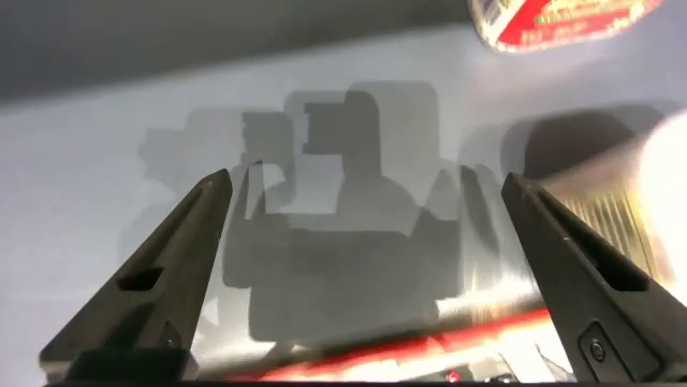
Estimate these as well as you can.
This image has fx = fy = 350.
From the camera's point of view, which is nearer: the surface at (573, 284) or the surface at (440, 284)? Answer: The surface at (573, 284).
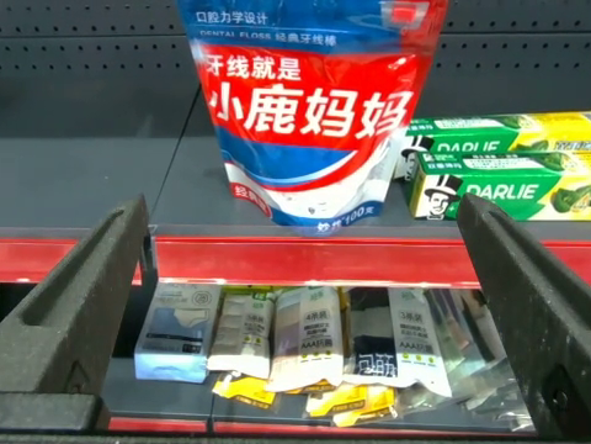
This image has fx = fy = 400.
From the camera's point of view, which is nearer: the surface at (257, 226) or the surface at (339, 152)? Answer: The surface at (339, 152).
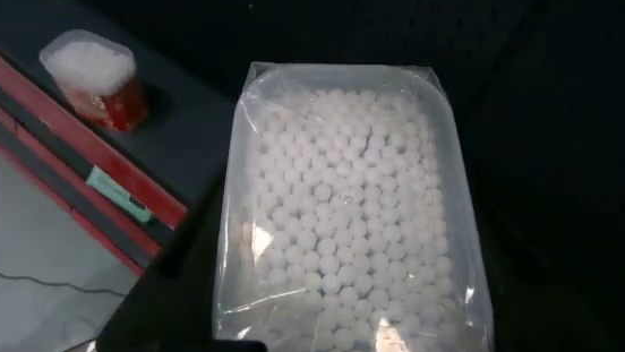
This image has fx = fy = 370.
From the camera's point of view, which is nearer: the surface at (428, 230) or the surface at (86, 52)? Answer: The surface at (428, 230).
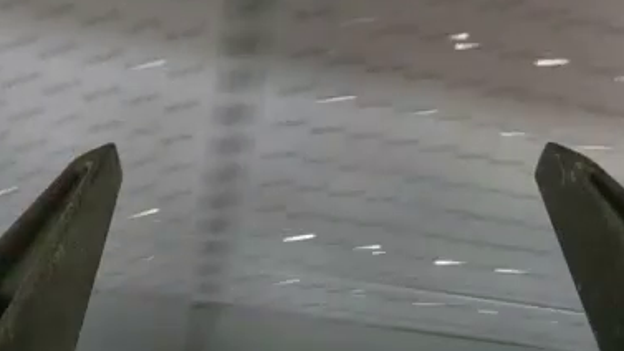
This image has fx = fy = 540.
From the camera's point of view, which is nearer: the surface at (611, 4) or the surface at (424, 320)? Answer: The surface at (611, 4).
